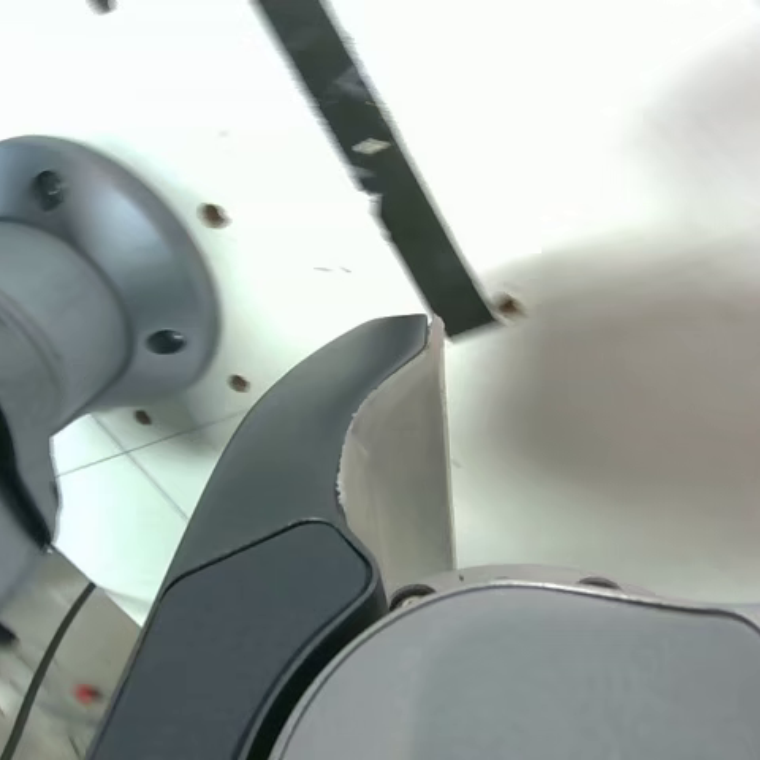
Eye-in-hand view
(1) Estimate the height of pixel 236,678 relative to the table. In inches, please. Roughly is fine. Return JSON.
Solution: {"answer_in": 6}
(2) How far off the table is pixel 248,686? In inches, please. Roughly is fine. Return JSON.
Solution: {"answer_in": 6}
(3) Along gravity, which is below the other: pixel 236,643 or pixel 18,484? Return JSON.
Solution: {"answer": "pixel 18,484"}
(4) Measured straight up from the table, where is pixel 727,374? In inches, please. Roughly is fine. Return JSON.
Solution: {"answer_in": 0}
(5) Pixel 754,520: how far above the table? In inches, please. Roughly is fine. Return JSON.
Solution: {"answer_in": 0}
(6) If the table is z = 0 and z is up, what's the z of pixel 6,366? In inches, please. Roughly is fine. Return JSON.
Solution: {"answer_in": 3}
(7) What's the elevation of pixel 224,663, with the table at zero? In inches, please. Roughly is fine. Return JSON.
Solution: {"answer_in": 6}
